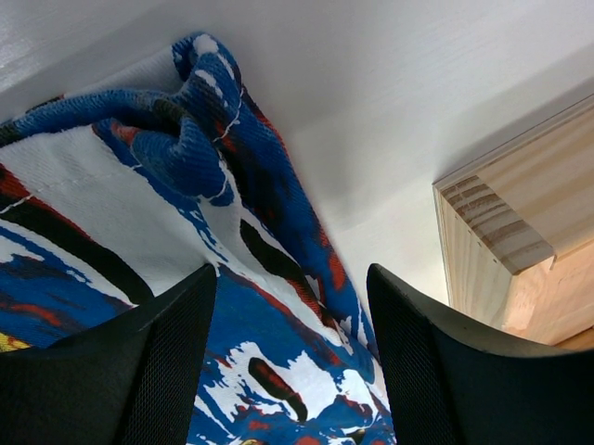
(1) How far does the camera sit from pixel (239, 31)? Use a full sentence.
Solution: The distance from the camera to pixel (239, 31) is 89 millimetres.
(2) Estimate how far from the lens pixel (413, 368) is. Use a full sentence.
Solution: From the lens, pixel (413, 368) is about 91 millimetres away.
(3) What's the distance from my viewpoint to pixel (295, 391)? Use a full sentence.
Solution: As far as I can tell, pixel (295, 391) is 255 millimetres from the camera.
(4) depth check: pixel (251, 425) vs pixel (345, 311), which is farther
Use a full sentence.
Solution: Given pixel (251, 425) and pixel (345, 311), the farther one from the lens is pixel (251, 425).
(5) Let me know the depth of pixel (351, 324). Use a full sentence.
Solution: The depth of pixel (351, 324) is 215 millimetres.
